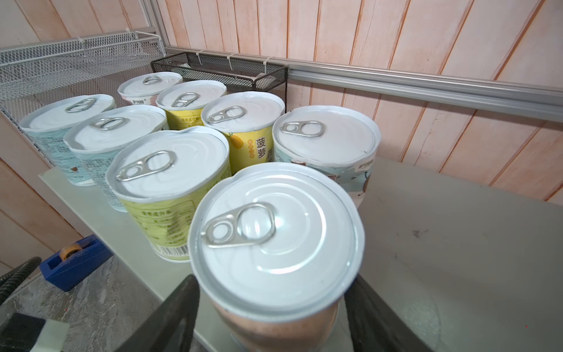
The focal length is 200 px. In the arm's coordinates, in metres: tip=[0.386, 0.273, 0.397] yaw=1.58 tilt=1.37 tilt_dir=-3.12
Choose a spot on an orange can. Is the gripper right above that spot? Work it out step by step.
Orange can: pixel (274, 243)
Spot straight below the gripper: (265, 284)
Error right in the picture ≈ 0.006 m
Error up in the picture ≈ 0.002 m
Picture right, in the arm's axes = (cos(yaw), sin(yaw)) = (cos(1.58), sin(1.58)) = (-0.009, 1.000)
Picture up, in the arm's axes = (-sin(yaw), cos(yaw)) = (-1.000, -0.009)
Move = error right × picture right + error up × picture up = 0.006 × (-0.009, 1.000) + 0.002 × (-1.000, -0.009) = (-0.002, 0.006) m
Goal = tip + move = (0.386, 0.273) + (-0.002, 0.006) = (0.384, 0.279) m
Length of the move = √((-0.002)² + 0.006²) = 0.006 m
Lined up (within 0.02 m)? 0.006 < 0.02, so yes
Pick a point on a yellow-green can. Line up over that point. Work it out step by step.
Yellow-green can: pixel (170, 189)
Spot straight below the gripper: (265, 284)
Error right in the picture ≈ -0.050 m
Error up in the picture ≈ 0.037 m
Picture right, in the arm's axes = (cos(yaw), sin(yaw)) = (cos(1.58), sin(1.58)) = (-0.009, 1.000)
Picture up, in the arm's axes = (-sin(yaw), cos(yaw)) = (-1.000, -0.009)
Move = error right × picture right + error up × picture up = -0.050 × (-0.009, 1.000) + 0.037 × (-1.000, -0.009) = (-0.037, -0.050) m
Goal = tip + move = (0.386, 0.273) + (-0.037, -0.050) = (0.349, 0.223) m
Length of the move = √((-0.037)² + (-0.050)²) = 0.062 m
Lined up already (within 0.02 m)? 0.062 ≥ 0.02, so no
